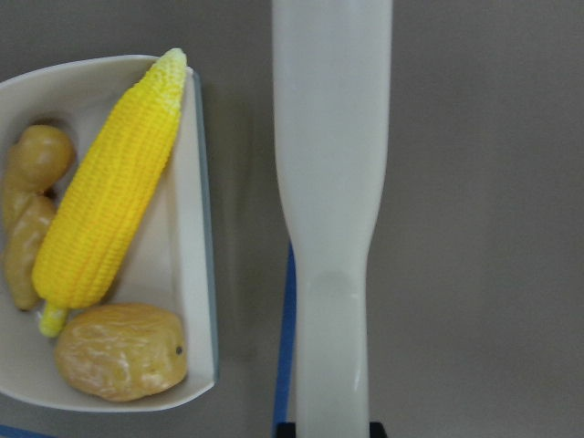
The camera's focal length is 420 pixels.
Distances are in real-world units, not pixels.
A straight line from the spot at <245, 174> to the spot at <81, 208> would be 10.8 cm long.
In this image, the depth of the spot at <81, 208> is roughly 27.5 cm.
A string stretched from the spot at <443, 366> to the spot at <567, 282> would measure 9.3 cm.
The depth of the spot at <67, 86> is 27.8 cm.
